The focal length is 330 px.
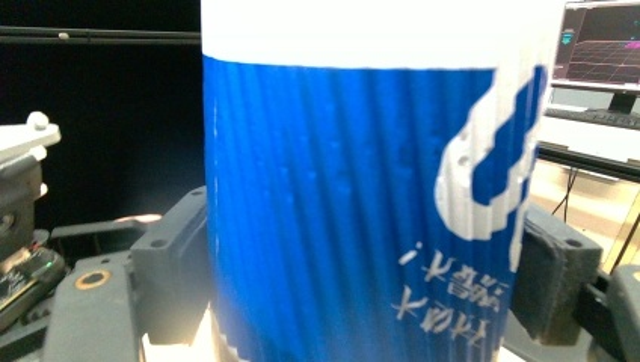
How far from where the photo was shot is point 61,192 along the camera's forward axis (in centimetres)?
101.5

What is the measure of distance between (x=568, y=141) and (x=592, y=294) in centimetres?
130.8

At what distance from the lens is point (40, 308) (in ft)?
0.399

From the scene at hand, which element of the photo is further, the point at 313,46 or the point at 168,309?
the point at 168,309

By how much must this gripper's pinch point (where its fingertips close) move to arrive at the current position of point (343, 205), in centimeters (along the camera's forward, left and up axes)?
(-6.3, 0.5, 0.3)

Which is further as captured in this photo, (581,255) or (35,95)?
(35,95)

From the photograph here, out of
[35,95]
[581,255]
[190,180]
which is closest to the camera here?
[581,255]

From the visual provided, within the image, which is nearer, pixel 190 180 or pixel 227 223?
pixel 227 223

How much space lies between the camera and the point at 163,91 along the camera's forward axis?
112.7 centimetres

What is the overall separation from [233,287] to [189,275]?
15mm

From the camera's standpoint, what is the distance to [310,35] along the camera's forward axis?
4.4 cm

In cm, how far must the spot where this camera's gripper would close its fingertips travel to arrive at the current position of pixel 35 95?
115.7

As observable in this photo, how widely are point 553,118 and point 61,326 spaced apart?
5.706 ft

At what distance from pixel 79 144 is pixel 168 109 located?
29.1 centimetres

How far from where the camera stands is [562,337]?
71 mm

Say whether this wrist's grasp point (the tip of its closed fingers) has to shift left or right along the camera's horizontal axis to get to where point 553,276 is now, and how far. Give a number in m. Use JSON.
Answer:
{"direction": "right", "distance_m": 0.041}

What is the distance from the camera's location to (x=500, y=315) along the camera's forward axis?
63 mm

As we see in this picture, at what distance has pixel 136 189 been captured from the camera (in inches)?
45.56

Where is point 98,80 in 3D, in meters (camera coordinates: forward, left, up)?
(0.993, 0.672, 0.304)

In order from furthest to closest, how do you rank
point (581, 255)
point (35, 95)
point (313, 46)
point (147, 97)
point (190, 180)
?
point (190, 180)
point (147, 97)
point (35, 95)
point (581, 255)
point (313, 46)

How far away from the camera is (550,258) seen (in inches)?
2.72

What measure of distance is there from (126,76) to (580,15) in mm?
1805

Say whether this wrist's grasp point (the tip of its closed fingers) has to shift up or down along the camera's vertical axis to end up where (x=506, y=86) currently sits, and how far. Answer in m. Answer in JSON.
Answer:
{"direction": "up", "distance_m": 0.020}

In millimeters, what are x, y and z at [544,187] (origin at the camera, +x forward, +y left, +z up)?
(1357, -937, -31)

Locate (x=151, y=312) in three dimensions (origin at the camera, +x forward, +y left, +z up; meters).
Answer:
(0.068, 0.035, -0.028)

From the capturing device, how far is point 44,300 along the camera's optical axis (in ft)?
0.407

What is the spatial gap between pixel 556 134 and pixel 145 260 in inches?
56.29
